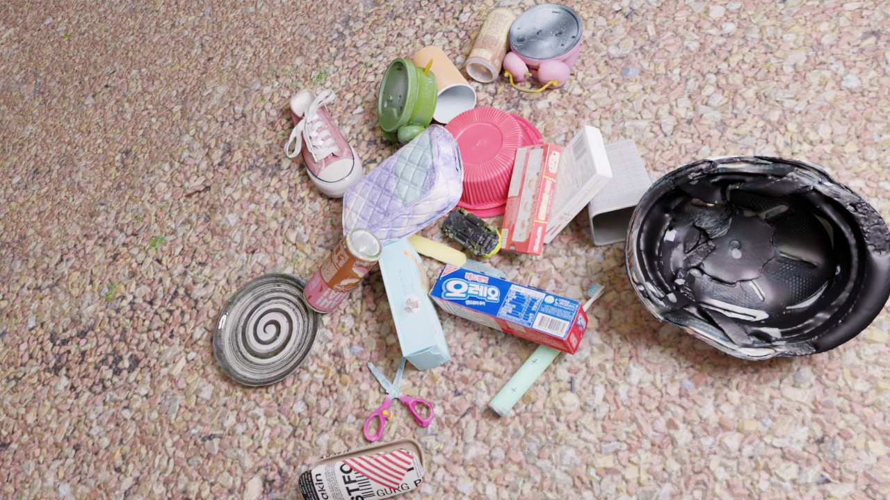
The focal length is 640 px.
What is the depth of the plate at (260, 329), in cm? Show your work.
Opposite edges: (266, 274), (266, 385)
Actual size ≈ 16.9 cm
Apparent size = 385 - 274 = 111 px
Distance from the camera = focal length · actual size / apparent size = 640 · 16.9 / 111 = 97.4 cm
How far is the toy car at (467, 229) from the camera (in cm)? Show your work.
Opposite edges: (447, 216), (498, 250)
Actual size ≈ 9.0 cm
Apparent size = √((498 - 447)² + (250 - 216)²) = 61 px
Distance from the camera = focal length · actual size / apparent size = 640 · 9.0 / 61 = 94.4 cm
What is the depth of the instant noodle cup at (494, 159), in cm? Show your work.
Opposite edges: (490, 106), (490, 217)
Actual size ≈ 16.9 cm
Apparent size = 217 - 106 = 111 px
Distance from the camera = focal length · actual size / apparent size = 640 · 16.9 / 111 = 97.4 cm
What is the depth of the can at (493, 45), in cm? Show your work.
Opposite edges: (509, 9), (476, 80)
Actual size ≈ 13.1 cm
Apparent size = √((509 - 476)² + (80 - 9)²) = 78 px
Distance from the camera = focal length · actual size / apparent size = 640 · 13.1 / 78 = 107.5 cm
